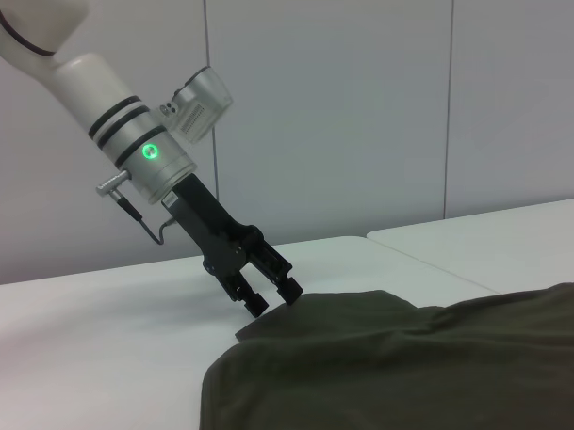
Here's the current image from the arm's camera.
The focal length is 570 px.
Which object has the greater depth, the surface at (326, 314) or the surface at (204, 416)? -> surface at (326, 314)
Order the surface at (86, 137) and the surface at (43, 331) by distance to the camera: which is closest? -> surface at (43, 331)
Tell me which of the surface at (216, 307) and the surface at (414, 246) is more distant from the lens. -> surface at (414, 246)
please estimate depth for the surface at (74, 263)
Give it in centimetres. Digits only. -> 80.5
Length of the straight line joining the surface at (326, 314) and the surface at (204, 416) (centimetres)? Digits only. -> 20.1
